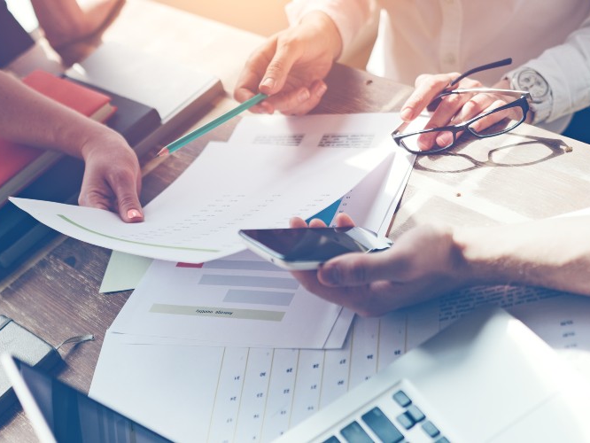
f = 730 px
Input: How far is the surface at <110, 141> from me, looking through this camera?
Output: 67.6 centimetres or so.
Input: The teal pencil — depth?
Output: 64.1 centimetres, roughly.
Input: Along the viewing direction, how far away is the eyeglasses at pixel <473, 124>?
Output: Its depth is about 62.6 centimetres.
